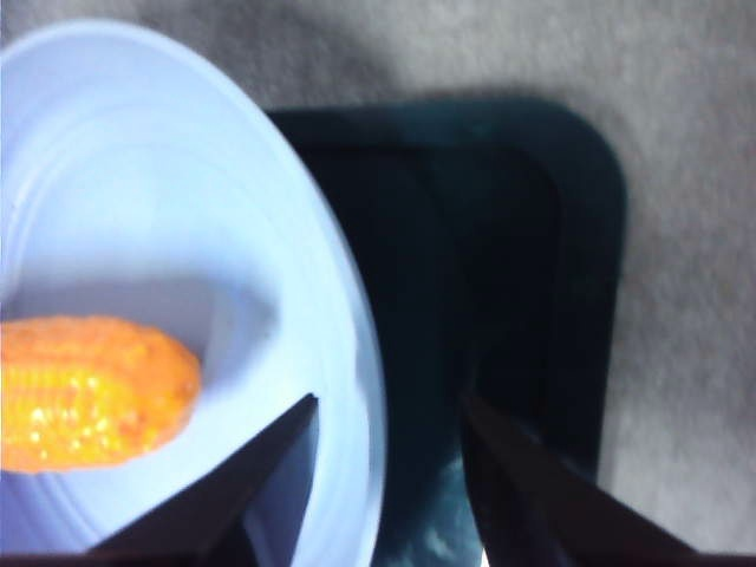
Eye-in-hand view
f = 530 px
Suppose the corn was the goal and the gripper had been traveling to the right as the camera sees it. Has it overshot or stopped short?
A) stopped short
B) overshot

B)

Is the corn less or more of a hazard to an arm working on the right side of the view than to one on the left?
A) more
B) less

B)

